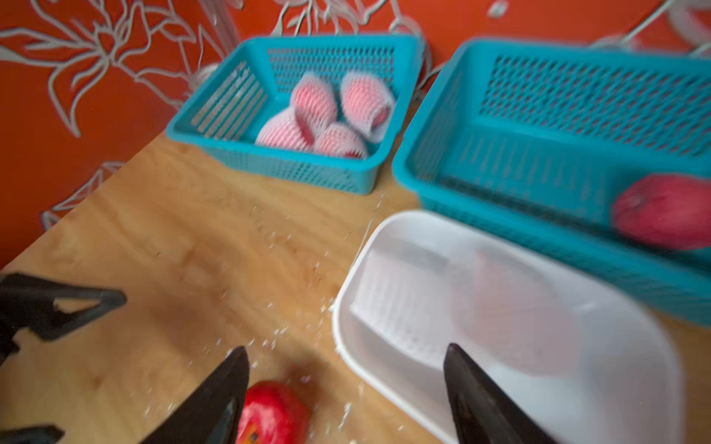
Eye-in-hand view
- Could you tell me the side and height adjustment to line the gripper up with the red apple at (275,415), in mm? A rough figure will do. Say it as you would aloud.
- sixty-three millimetres to the left and one hundred fifty millimetres down
- I'd like the distance from the camera to the red apple at (275,415). Answer in mm. A rough figure will do. Say it as you would aloud.
- two hundred thirteen millimetres
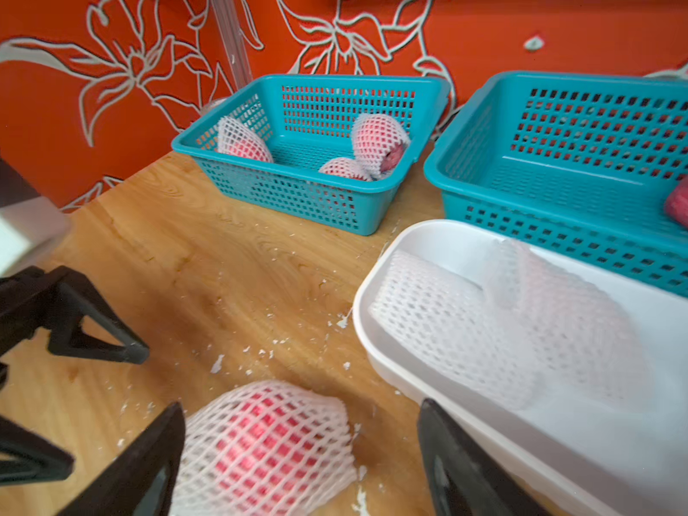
- Could you tell me the side and height adjustment to line the gripper up with the shallow white plastic tray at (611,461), in mm? A rough figure will do. Say it as you would aloud.
- two hundred twenty millimetres to the right and one hundred thirty millimetres down
- I'd like the distance from the camera to the shallow white plastic tray. Answer in mm. A rough figure will do. Say it as you would aloud.
- two hundred seven millimetres
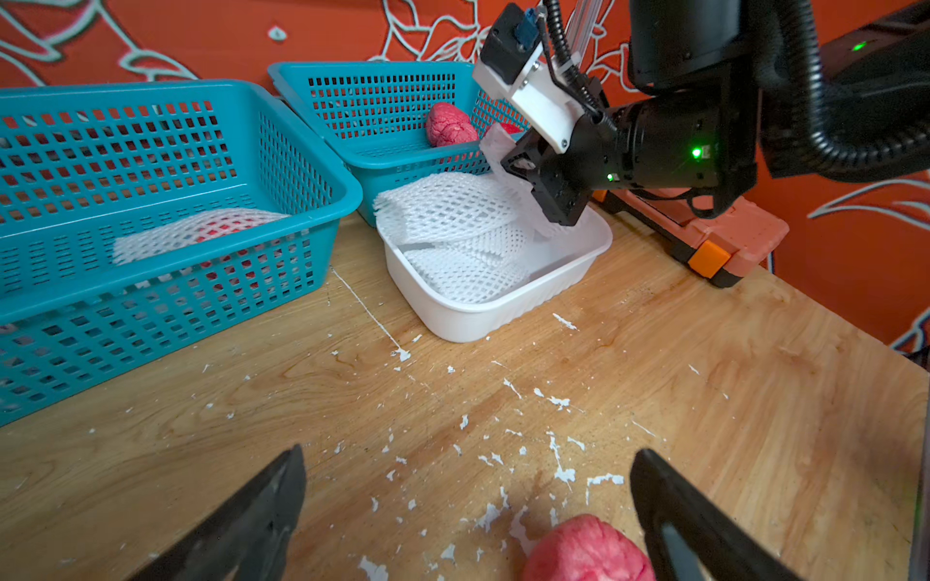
- Could you tell me the side and height adjustment to line the gripper up with the teal basket at (121,158), in mm? A rough figure will do. Say it as you would aloud.
- three hundred forty-nine millimetres to the left and forty-three millimetres up
- I'd like the distance from the camera to the teal basket at (121,158). Answer in mm. A rough figure will do. Say it as you would aloud.
- three hundred twenty-four millimetres
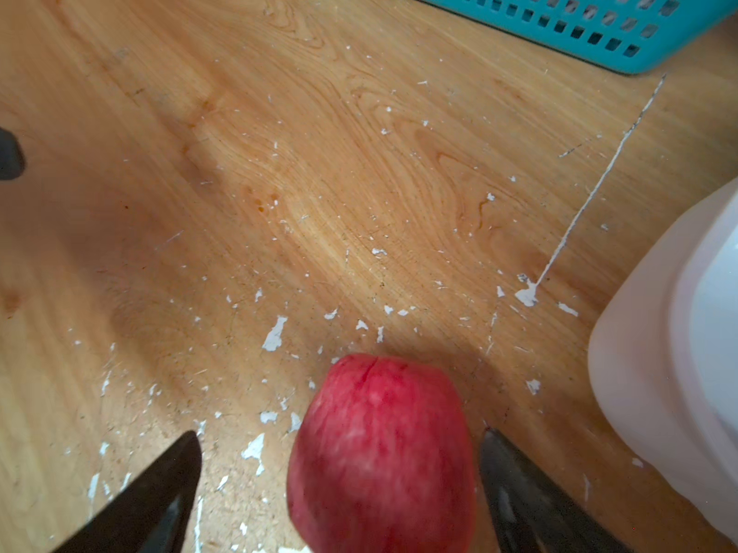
- Could you tell me the side and height adjustment to line the gripper up with the red apple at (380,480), in mm? A rough figure will do. Say it as you would aloud.
- eleven millimetres to the right and seven millimetres down
- I'd like the distance from the camera to the red apple. Answer in mm. A rough figure will do. Say it as you would aloud.
- ninety-three millimetres
